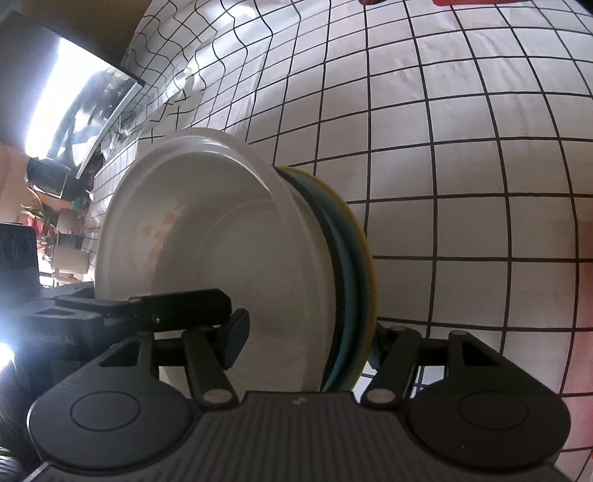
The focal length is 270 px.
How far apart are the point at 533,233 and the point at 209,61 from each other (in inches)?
18.33

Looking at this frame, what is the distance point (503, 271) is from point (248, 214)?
0.146m

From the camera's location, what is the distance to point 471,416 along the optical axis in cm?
4.2

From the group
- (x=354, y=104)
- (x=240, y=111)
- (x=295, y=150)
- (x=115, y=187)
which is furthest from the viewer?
(x=115, y=187)

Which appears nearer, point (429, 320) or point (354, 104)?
point (429, 320)

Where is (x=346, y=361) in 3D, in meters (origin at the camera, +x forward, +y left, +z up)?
(0.091, -0.017, -0.039)

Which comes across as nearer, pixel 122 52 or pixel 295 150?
pixel 295 150

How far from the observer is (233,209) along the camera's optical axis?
14.0 centimetres

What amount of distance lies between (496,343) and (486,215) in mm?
75

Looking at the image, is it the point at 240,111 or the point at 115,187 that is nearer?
the point at 240,111

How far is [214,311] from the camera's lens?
120 millimetres

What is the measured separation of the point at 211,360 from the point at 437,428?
60mm

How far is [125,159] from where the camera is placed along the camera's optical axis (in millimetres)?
449

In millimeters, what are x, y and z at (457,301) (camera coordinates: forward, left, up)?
(141, -92, -30)

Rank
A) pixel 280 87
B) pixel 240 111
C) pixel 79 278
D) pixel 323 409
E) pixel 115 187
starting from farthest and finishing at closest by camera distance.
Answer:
pixel 79 278 → pixel 115 187 → pixel 240 111 → pixel 280 87 → pixel 323 409

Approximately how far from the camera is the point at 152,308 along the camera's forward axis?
0.106 meters

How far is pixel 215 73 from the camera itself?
36.8 cm

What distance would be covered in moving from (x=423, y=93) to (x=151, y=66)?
524 millimetres

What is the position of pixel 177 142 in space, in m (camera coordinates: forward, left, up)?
(0.104, 0.052, 0.046)

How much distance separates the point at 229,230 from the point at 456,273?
0.434 ft

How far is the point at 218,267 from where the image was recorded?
0.152 meters

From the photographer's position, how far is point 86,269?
714 mm

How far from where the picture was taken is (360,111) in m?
0.201
